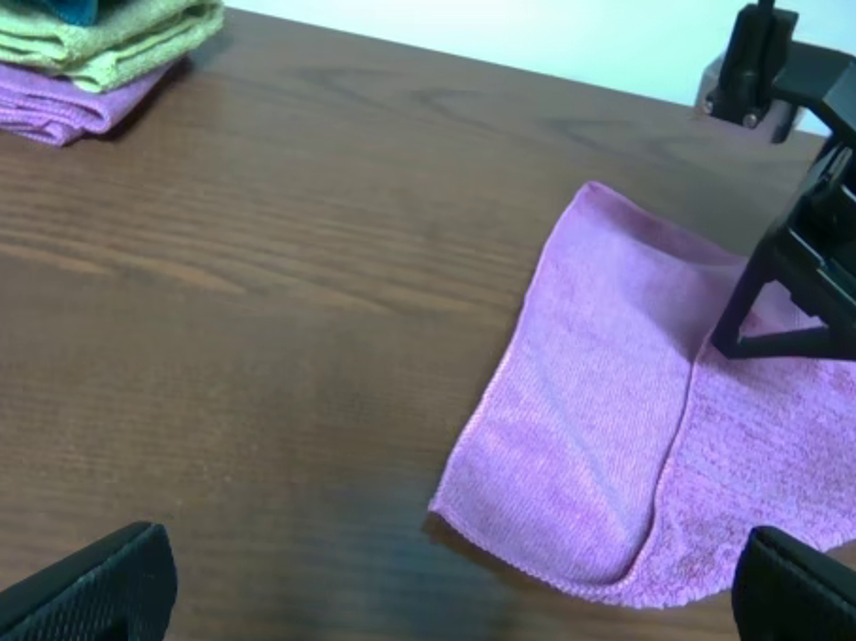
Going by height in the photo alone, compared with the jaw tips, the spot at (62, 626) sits lower.
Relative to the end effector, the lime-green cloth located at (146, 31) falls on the left.
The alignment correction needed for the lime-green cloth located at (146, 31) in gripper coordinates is 19.4cm left and 7.9cm up.
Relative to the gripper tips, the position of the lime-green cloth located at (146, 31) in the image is higher.
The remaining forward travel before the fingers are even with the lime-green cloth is 36.2cm.
